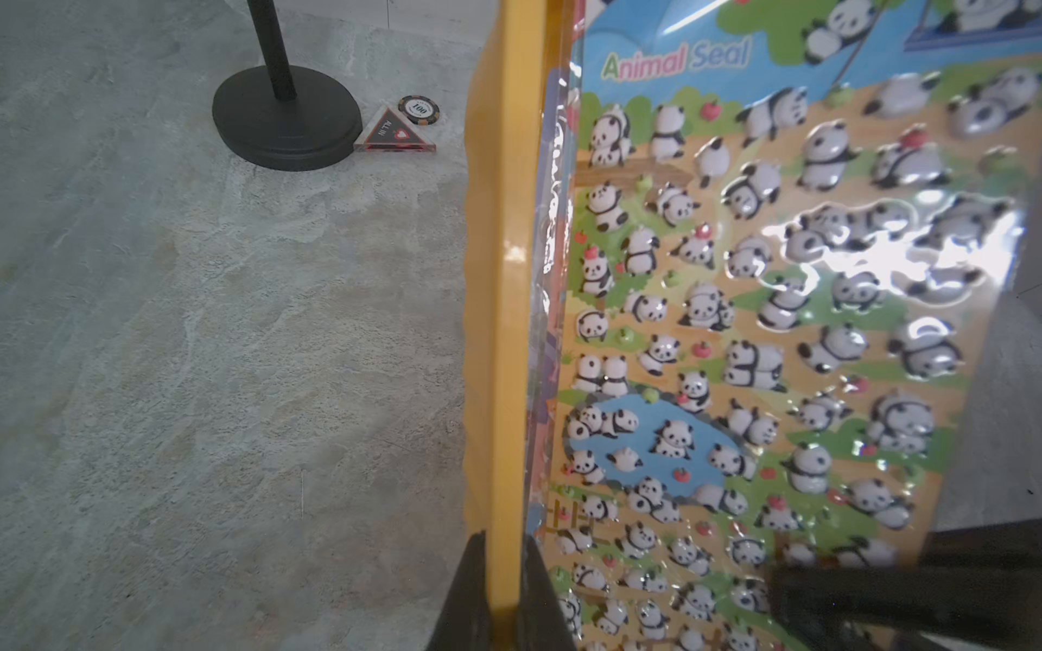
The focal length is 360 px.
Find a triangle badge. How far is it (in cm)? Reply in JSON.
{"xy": [388, 134], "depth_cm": 31.8}
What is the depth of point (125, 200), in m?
0.244
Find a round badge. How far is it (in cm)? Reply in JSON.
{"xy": [418, 107], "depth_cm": 34.4}
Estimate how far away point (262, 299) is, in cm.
23.2
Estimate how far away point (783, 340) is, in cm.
11.9
